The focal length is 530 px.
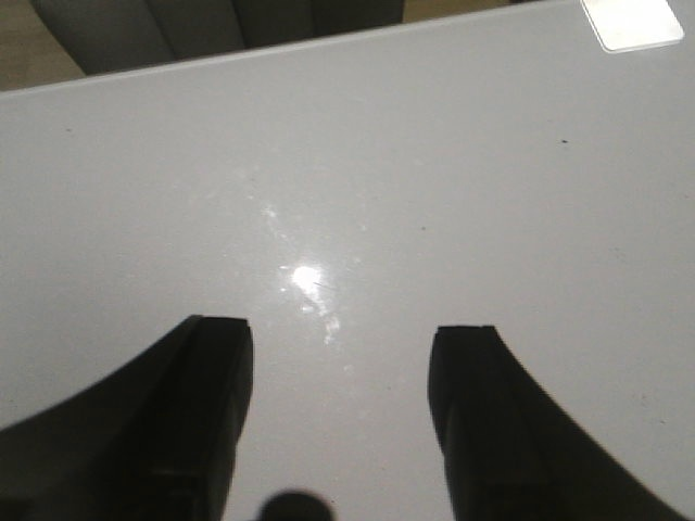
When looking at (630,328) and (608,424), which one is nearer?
(608,424)

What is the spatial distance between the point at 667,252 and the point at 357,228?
0.262m

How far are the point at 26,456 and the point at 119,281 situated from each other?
440 millimetres

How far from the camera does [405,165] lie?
51.1 cm

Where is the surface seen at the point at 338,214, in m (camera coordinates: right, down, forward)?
(-0.009, -0.020, 0.492)

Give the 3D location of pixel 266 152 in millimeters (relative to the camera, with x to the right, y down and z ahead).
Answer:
(-81, -84, 530)

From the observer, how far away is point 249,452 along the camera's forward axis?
1.319ft

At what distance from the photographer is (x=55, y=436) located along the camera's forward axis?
0.072m

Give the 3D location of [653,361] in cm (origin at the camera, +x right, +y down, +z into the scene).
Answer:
(23.3, 9.6, 41.0)

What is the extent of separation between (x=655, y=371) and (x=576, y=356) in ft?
0.188

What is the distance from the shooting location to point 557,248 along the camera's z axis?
46.0cm

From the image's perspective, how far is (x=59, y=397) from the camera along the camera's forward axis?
0.432 metres

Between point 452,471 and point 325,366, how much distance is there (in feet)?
1.124

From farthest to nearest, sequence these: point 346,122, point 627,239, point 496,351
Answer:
point 346,122, point 627,239, point 496,351

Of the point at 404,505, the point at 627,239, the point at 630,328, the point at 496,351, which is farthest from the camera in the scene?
the point at 627,239

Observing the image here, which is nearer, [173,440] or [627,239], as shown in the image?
[173,440]

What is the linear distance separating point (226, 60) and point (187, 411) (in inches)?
22.13

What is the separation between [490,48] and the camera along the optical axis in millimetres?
570

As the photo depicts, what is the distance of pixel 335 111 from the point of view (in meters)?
0.547

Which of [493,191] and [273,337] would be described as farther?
[493,191]

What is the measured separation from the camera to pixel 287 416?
41.2 centimetres

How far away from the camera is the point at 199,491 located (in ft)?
0.253

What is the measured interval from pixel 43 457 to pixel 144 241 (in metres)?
0.452
